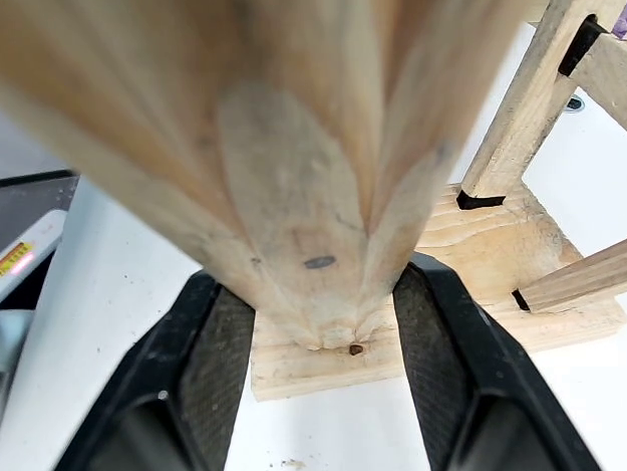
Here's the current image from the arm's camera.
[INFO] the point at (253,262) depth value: 2.4 in
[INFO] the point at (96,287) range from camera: 9.0 in
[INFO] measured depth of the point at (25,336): 8.0 in
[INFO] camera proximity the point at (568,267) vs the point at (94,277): the point at (568,267)
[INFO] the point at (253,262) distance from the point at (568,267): 7.0 in
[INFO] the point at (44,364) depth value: 7.7 in
